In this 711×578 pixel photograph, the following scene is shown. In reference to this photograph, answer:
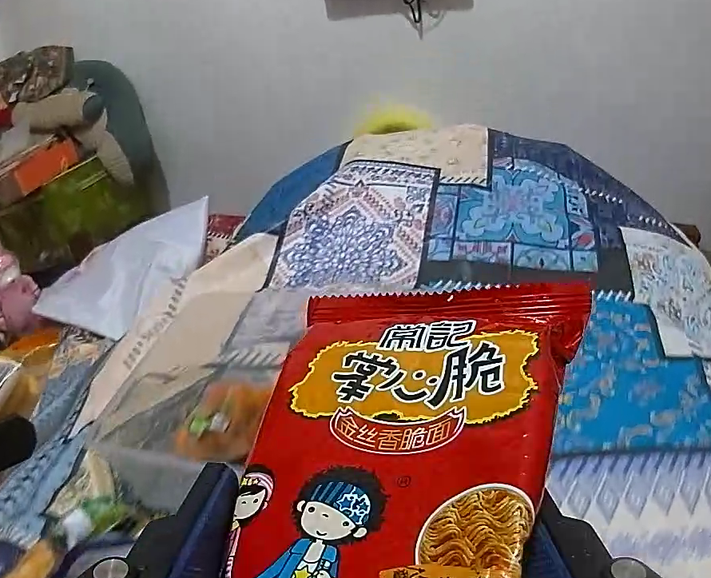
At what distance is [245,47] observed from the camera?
1.408 m

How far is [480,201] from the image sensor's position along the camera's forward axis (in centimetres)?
57.4

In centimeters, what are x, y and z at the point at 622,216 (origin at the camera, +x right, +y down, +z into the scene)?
(33.6, -10.1, 56.0)

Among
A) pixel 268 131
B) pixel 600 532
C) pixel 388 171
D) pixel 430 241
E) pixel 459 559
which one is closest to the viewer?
pixel 459 559

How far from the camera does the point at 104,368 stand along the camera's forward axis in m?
0.493

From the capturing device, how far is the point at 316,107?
4.806 feet

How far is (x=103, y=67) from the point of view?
1503 mm

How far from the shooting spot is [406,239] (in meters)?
0.560

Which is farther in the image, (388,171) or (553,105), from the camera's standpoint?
(553,105)

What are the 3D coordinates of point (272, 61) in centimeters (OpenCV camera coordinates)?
(-25.5, -71.4, 141.3)

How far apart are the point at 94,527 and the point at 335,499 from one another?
0.260 m

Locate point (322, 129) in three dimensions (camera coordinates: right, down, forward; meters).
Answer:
(-0.104, -0.501, 1.497)

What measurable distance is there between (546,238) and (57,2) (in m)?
1.993

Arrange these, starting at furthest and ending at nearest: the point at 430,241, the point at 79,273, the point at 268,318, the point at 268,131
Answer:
the point at 268,131
the point at 79,273
the point at 430,241
the point at 268,318

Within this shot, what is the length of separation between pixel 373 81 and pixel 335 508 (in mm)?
1440

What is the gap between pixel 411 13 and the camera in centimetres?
122.9

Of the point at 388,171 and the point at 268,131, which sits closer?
the point at 388,171

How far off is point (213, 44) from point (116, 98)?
0.402m

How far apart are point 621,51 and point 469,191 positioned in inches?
37.19

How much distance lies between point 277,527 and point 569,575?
0.057m

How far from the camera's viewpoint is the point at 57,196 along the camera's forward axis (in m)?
1.370

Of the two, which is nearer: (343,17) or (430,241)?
(430,241)

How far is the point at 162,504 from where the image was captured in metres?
0.286
